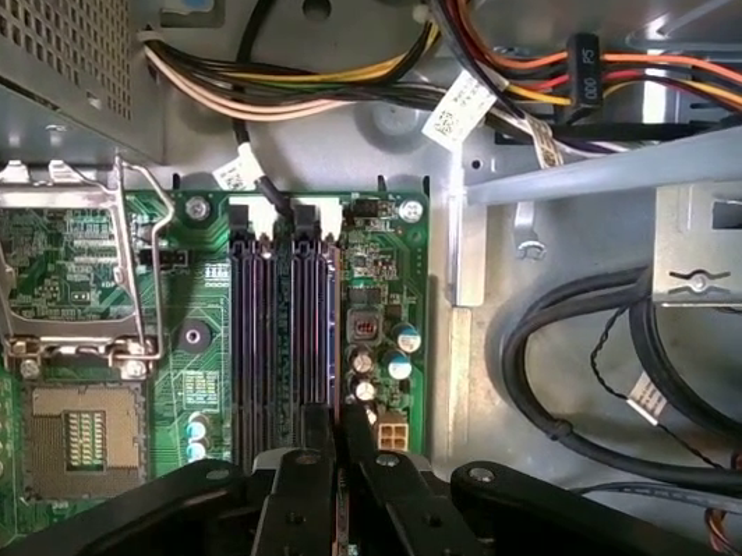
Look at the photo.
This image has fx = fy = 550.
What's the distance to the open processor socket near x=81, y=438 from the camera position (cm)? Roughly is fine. Approximately 19 centimetres.
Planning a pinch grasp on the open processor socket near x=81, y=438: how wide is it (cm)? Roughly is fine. Approximately 4 centimetres.
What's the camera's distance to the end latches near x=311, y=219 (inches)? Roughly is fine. Approximately 7 inches.
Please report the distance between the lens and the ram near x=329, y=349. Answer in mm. Approximately 177 millimetres.
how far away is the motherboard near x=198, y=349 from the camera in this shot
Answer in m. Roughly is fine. Approximately 0.19 metres.
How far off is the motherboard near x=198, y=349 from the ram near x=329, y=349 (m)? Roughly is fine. Approximately 0.05 metres.
